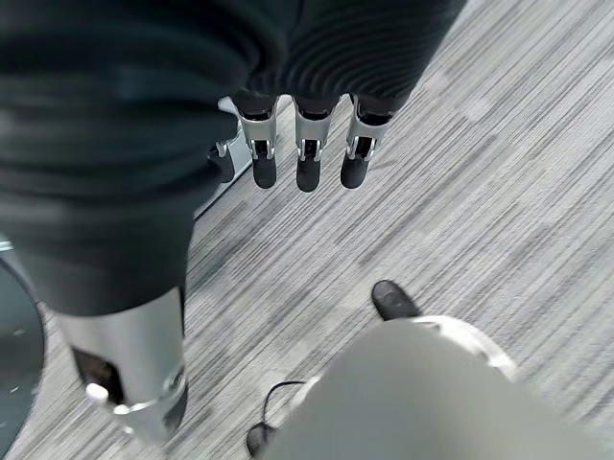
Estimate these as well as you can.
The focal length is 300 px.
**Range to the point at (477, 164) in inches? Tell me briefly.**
23.3 inches.

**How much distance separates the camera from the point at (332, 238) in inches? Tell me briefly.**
The camera is 24.6 inches from the point at (332, 238).

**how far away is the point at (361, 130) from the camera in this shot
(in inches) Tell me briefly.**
About 5.4 inches.

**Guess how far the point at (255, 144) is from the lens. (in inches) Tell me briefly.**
I'd say 6.6 inches.

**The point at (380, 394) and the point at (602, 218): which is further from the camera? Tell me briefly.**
It would be the point at (602, 218).

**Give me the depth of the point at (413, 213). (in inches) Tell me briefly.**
About 23.6 inches.

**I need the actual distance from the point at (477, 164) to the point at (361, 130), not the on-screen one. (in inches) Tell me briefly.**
It comes to 22.5 inches.

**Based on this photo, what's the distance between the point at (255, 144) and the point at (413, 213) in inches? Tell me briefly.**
19.9 inches

